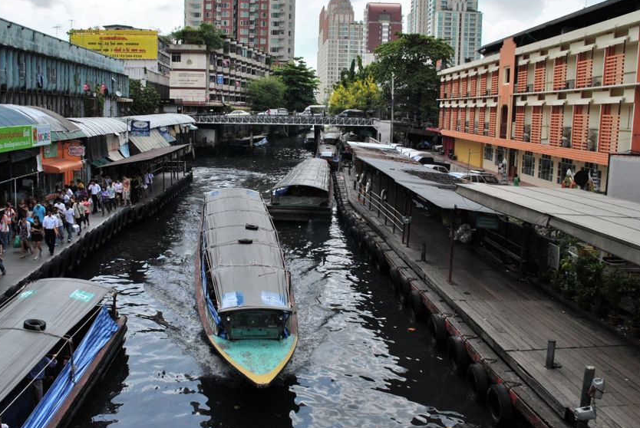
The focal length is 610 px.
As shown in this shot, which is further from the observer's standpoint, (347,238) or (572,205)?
(347,238)

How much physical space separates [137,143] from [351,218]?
1904 centimetres

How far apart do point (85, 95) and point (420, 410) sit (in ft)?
128

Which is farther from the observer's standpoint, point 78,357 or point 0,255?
point 0,255

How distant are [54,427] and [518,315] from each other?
11.8 meters

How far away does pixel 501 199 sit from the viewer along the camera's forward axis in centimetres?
1850

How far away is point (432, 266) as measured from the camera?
22.4 metres

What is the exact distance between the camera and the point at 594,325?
638 inches

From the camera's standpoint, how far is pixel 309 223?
119 feet

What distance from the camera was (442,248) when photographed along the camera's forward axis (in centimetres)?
2550

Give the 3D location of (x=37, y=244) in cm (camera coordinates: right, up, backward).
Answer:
(-1034, -111, -2192)

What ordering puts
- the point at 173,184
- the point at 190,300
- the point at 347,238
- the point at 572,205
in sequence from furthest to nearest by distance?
the point at 173,184
the point at 347,238
the point at 190,300
the point at 572,205

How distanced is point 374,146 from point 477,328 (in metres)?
35.7

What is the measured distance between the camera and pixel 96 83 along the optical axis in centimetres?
4769

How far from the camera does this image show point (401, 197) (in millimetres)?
34263

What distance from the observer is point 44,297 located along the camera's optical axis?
13746 mm

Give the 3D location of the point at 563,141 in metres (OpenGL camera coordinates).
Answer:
(14.79, 4.42, -37.55)

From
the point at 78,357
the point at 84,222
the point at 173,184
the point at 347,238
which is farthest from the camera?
the point at 173,184

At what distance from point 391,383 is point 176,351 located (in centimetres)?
616

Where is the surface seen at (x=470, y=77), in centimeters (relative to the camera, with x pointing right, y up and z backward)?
(1400, 1274, -5721)

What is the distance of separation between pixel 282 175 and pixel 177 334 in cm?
4448

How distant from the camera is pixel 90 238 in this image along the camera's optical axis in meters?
26.4
